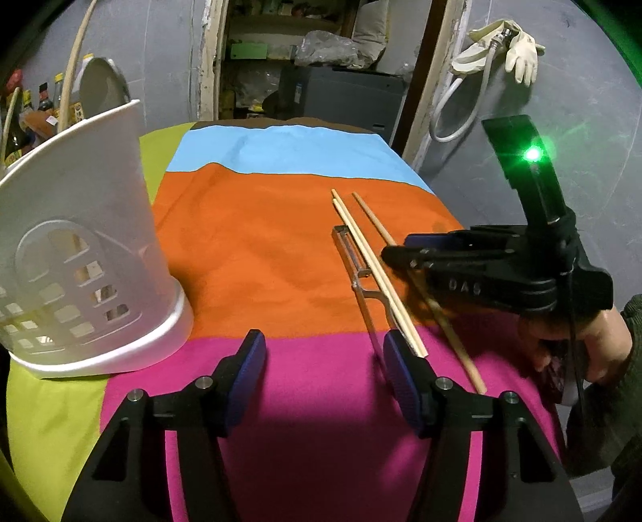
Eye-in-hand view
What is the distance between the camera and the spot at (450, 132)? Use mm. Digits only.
704
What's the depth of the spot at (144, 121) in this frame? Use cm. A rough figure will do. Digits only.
45
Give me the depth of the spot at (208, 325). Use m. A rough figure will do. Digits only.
0.14
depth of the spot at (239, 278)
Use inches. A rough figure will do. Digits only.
7
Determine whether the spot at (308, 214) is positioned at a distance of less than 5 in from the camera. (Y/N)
N
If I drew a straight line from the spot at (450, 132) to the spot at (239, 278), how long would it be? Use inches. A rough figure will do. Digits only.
36
